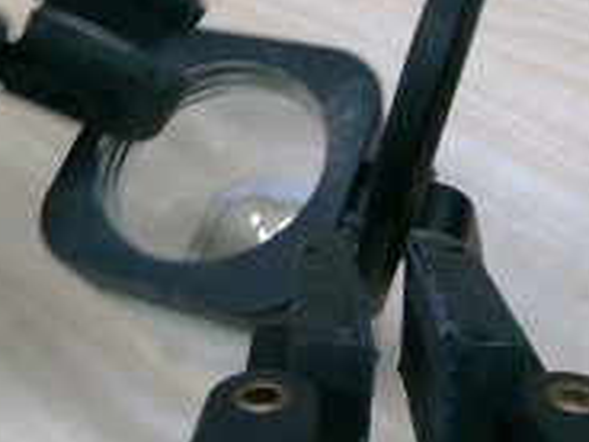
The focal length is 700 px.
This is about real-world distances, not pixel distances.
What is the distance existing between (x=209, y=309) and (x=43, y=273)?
0.443ft

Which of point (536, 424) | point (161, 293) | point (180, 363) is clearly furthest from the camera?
point (180, 363)

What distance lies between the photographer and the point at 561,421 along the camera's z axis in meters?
0.065

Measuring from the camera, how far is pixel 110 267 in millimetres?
159

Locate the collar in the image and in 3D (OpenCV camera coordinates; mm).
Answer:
(203, 280), at (-20, 13, 152)

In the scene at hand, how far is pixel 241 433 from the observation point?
2.53 inches

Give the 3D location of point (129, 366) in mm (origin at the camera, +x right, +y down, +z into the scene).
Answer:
(-56, 50, 238)

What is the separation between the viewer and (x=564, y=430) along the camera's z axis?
6.3cm

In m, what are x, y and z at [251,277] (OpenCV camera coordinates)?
(-0.009, 0.012, 0.150)

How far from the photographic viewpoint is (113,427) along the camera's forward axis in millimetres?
230

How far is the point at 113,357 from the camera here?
0.791 feet

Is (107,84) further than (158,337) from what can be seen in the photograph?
No

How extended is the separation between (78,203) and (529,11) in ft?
0.639

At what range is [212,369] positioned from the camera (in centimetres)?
23.2

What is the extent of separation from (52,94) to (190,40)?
39 mm

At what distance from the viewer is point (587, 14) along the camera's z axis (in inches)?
10.52

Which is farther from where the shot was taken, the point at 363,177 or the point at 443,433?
the point at 363,177
